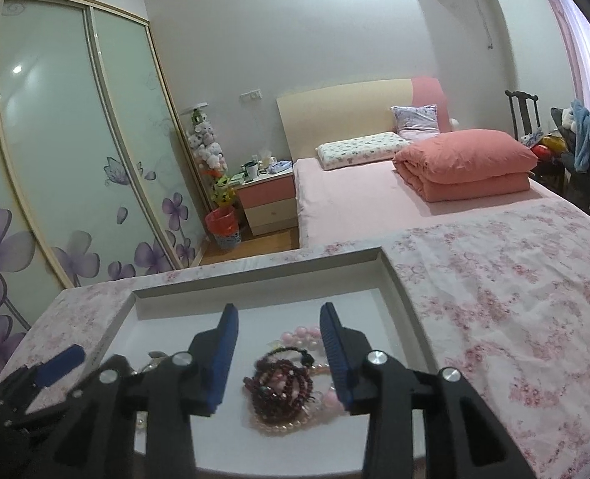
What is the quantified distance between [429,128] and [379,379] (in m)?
2.243

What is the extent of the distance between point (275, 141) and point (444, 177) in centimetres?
151.4

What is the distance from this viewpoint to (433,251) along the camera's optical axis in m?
0.285

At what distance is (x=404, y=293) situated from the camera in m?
0.201

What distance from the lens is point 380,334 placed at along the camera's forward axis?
0.206 metres

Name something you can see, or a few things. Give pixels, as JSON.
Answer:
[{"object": "dark red bead bracelet", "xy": [280, 389]}]

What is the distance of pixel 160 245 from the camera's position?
1529 millimetres

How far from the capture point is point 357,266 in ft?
0.885

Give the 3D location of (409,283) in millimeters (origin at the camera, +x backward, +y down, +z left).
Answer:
(-253, 46, -123)

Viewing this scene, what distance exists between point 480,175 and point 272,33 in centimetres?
188.8

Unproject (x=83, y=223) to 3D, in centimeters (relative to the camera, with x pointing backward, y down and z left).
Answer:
(-90.4, -8.6, 99.5)

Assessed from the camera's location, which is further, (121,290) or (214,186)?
(214,186)

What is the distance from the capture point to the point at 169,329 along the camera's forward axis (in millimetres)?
267

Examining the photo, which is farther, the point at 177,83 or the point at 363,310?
the point at 177,83

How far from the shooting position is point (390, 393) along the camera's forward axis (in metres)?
0.061

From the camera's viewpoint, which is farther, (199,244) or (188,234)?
(199,244)

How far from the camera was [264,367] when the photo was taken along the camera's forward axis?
0.183m

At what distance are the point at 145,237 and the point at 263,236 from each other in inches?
38.42
